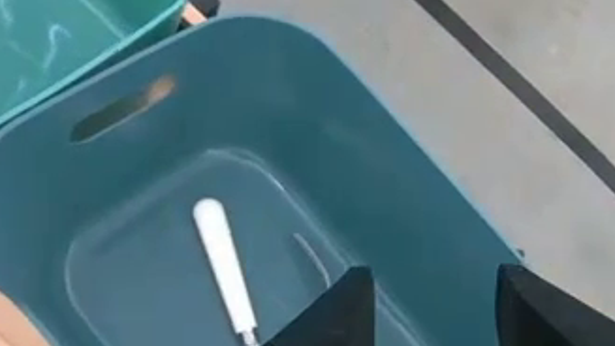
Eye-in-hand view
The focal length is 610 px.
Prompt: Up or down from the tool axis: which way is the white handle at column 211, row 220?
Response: down

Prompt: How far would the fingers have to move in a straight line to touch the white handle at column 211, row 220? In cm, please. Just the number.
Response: 28.3

